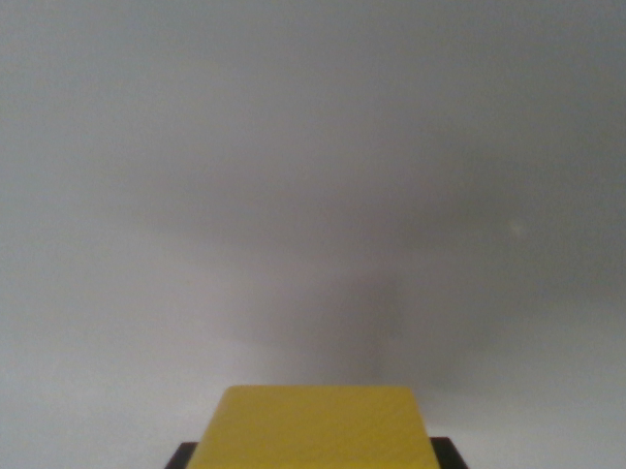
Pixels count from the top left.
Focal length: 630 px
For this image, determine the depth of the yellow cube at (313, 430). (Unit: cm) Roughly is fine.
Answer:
12 cm
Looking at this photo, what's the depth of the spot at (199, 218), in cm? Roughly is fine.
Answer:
19 cm
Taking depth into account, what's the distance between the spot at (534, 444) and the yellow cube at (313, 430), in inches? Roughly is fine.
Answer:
4 in
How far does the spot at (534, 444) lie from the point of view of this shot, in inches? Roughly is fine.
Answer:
7 in
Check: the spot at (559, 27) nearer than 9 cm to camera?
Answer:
No
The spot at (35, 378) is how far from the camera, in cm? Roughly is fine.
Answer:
20 cm
